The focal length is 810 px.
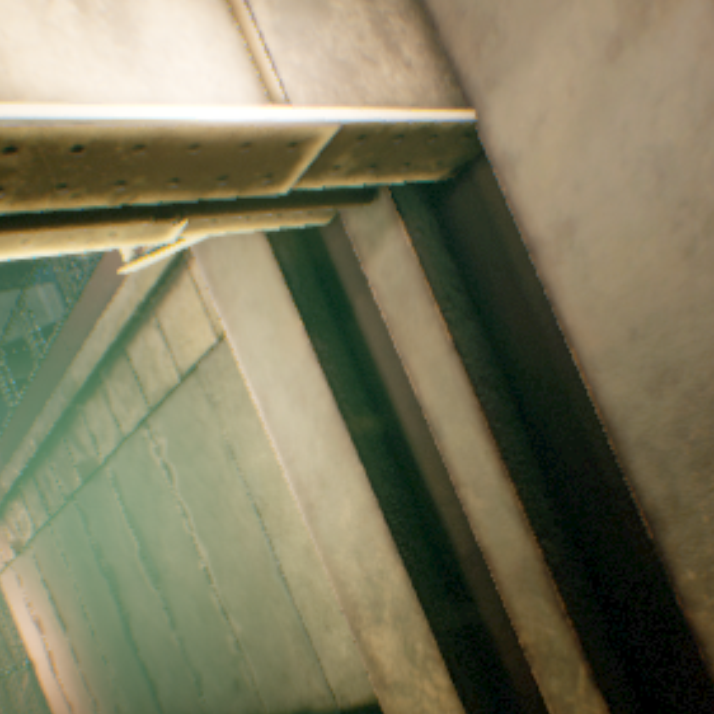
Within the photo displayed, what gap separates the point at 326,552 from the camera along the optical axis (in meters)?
7.45

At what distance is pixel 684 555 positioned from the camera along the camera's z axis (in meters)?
4.55

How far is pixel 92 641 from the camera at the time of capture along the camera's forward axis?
1618cm

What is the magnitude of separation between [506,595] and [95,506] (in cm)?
1029

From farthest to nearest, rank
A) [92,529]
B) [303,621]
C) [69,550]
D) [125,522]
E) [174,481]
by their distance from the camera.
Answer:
1. [69,550]
2. [92,529]
3. [125,522]
4. [174,481]
5. [303,621]

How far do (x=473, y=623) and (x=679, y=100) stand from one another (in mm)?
4264

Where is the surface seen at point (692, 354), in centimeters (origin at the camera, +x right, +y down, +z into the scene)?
(182, 1, 436)

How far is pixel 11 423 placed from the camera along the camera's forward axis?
684 inches

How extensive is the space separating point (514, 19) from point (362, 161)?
1146mm

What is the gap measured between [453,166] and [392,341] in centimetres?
157

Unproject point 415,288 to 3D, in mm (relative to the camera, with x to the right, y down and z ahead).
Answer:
(429, -438, 5928)

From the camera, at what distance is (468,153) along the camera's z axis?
568 cm

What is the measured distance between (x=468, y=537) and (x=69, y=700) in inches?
626

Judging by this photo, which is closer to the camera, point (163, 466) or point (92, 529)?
point (163, 466)

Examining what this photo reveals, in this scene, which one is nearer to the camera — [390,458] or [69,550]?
[390,458]

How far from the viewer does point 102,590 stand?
15056mm

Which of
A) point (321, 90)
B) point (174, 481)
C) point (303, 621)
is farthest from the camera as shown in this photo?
point (174, 481)

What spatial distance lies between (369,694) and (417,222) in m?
5.58

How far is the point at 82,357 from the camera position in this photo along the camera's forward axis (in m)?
12.6

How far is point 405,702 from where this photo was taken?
6.93 m

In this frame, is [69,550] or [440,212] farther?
[69,550]

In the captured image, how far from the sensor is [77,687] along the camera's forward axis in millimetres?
17871

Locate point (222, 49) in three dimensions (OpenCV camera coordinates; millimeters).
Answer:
(-666, -1506, 4563)
